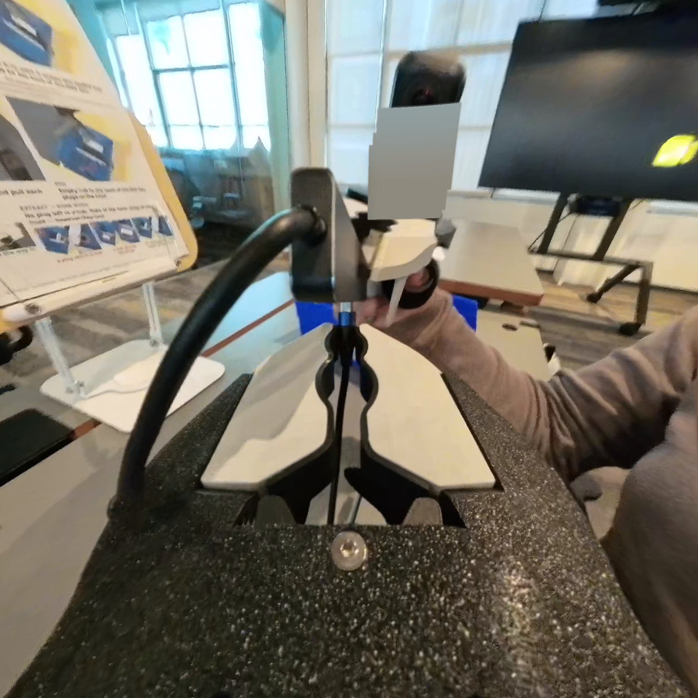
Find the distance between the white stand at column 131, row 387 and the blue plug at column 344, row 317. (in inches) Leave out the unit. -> 18.0
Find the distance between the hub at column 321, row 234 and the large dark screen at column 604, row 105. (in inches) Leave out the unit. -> 115.6
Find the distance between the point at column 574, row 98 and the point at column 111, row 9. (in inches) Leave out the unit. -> 213.5
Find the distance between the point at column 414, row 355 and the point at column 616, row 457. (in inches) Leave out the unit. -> 13.2
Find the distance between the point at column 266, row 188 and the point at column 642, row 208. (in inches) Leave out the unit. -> 166.5
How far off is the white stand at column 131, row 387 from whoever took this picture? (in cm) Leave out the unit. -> 43.9
